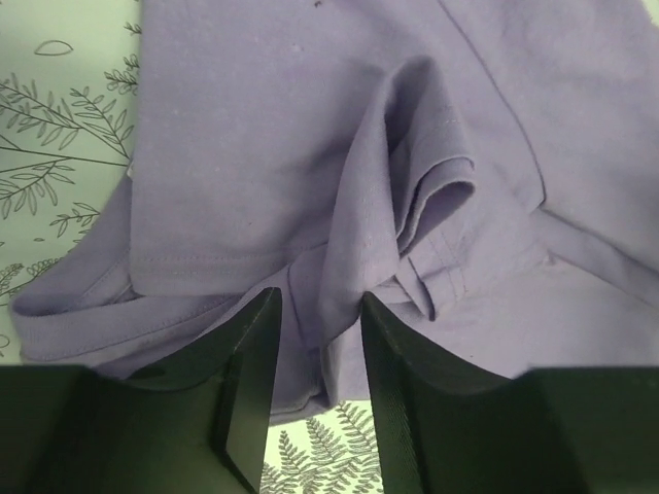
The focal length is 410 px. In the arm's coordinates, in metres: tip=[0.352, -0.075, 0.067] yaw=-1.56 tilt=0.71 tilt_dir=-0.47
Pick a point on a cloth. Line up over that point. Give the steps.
Cloth: at (447, 156)
Spot straight below the gripper: (312, 294)
Offset right in the picture: about 0.034 m
Offset up in the picture: about 0.052 m
Picture right, in the arm's axes = (cos(yaw), sin(yaw)) = (cos(-1.56), sin(-1.56)) = (0.011, -1.000)
Picture up, in the arm's axes = (-sin(yaw), cos(yaw)) = (1.000, 0.011)
Move = offset right * picture right + offset up * picture up = 0.034 * (0.011, -1.000) + 0.052 * (1.000, 0.011) = (0.052, -0.033) m
Target = tip + move = (0.352, -0.075) + (0.052, -0.033) = (0.404, -0.108) m
Distance to move = sqrt(0.052^2 + (-0.033)^2) = 0.062 m
Lined up before the move (within 0.02 m)? 0.062 >= 0.02, so no
